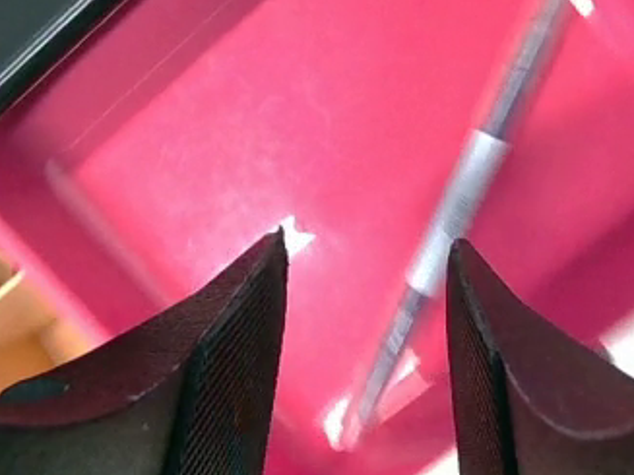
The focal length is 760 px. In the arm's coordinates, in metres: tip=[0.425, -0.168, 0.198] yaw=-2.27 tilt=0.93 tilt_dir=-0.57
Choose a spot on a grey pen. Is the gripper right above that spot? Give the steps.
Grey pen: at (481, 156)
Going straight down, the gripper lands at: (417, 231)
Offset right in the image ≈ 0.019 m
Offset up in the image ≈ 0.021 m
Image right, in the arm's axes = (cos(yaw), sin(yaw)) = (cos(-2.27), sin(-2.27)) = (-0.644, -0.765)
Image up, in the arm's axes = (-sin(yaw), cos(yaw)) = (0.765, -0.644)
Move = offset right × image right + offset up × image up = 0.019 × (-0.644, -0.765) + 0.021 × (0.765, -0.644) = (0.004, -0.028) m
Target = tip + move = (0.425, -0.168) + (0.004, -0.028) = (0.429, -0.196) m
Length of the move = √(0.004² + (-0.028)²) = 0.028 m
Lined up (within 0.02 m)? 0.028 ≥ 0.02, so no
